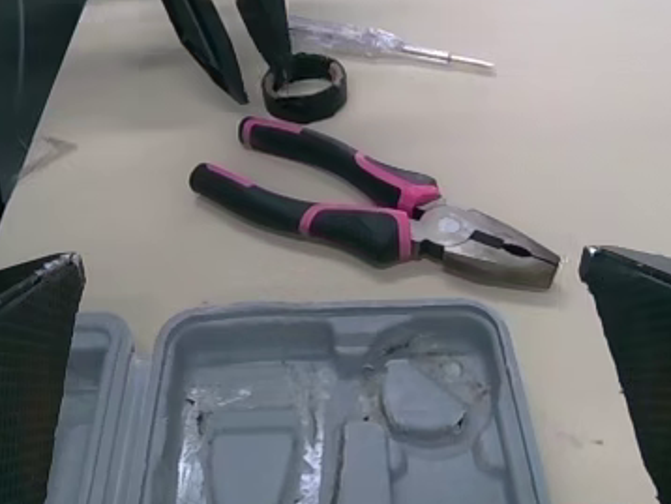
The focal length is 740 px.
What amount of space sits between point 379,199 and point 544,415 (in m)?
0.105

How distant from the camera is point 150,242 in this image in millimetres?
308

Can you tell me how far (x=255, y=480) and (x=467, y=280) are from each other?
0.113 m

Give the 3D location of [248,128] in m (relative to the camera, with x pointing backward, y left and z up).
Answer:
(-0.334, 0.040, 0.057)

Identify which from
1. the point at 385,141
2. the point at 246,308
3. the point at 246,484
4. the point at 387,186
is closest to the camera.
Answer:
the point at 246,484

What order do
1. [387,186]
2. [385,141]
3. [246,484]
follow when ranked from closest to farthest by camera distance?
[246,484] → [387,186] → [385,141]

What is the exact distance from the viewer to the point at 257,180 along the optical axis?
330 millimetres

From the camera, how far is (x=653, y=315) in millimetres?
88

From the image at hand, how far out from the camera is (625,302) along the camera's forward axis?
0.094 metres

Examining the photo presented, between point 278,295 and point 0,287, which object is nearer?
point 0,287

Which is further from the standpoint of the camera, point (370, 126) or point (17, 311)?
point (370, 126)

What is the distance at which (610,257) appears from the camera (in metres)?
0.096

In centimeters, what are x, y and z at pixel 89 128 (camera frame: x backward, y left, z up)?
(-35.9, 12.5, 6.3)

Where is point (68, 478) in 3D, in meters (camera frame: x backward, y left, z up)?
(-0.227, 0.084, -0.071)

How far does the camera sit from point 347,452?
0.236 m

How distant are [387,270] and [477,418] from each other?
0.239 feet

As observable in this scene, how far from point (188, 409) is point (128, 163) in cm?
14.3

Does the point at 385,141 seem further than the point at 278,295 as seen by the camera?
Yes

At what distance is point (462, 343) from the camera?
0.260m

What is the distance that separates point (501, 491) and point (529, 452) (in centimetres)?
1.4

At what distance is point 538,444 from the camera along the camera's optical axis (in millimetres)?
248

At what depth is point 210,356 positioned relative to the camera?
0.857 feet

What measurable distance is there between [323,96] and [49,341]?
0.279 m
